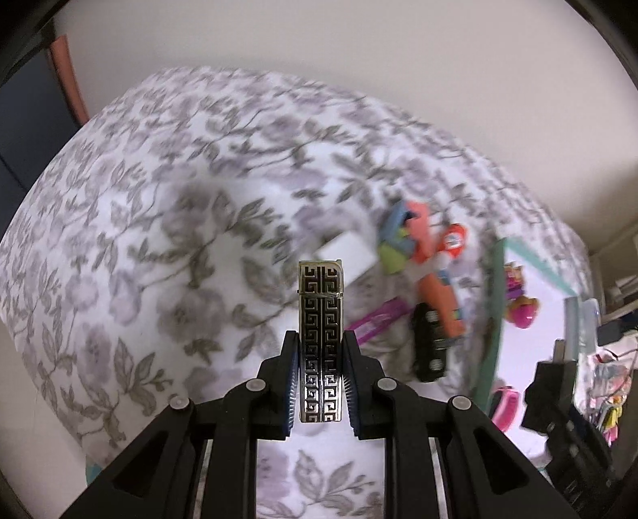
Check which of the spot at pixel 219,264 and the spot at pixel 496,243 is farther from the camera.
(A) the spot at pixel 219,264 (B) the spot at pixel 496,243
B
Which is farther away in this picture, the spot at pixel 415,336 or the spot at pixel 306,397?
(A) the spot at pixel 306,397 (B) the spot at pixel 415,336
B
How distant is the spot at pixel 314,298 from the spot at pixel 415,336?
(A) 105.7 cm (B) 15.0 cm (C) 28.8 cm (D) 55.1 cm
B
